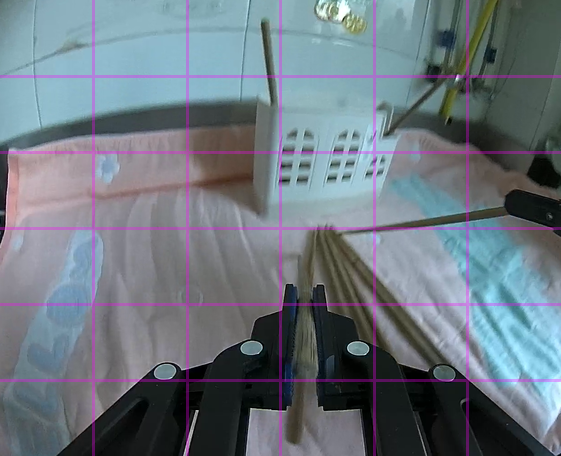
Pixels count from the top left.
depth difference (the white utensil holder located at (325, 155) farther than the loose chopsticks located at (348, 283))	1.7 in
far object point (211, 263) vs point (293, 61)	point (293, 61)
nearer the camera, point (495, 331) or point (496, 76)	point (495, 331)
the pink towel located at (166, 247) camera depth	11.5 in
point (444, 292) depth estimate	10.6 in
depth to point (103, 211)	12.9 in
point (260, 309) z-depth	9.6 in
